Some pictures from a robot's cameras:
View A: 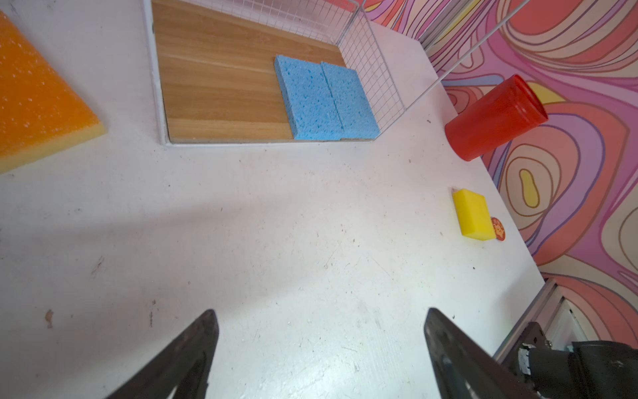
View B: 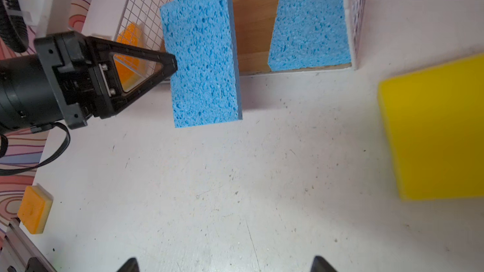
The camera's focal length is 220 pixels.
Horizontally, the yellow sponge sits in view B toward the right.
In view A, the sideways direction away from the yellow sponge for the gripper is left.
